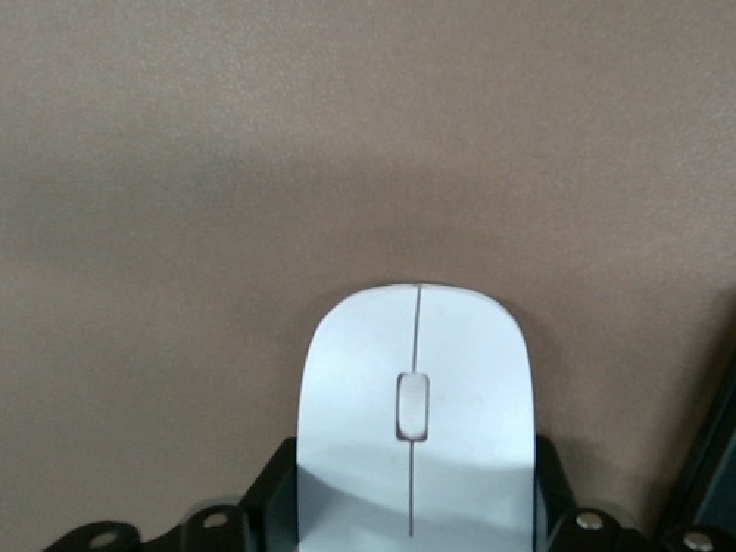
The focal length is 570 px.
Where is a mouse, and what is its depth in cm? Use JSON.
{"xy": [414, 460], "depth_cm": 13.6}
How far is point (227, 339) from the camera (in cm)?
15.2
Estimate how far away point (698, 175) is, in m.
0.134
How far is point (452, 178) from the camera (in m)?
0.140
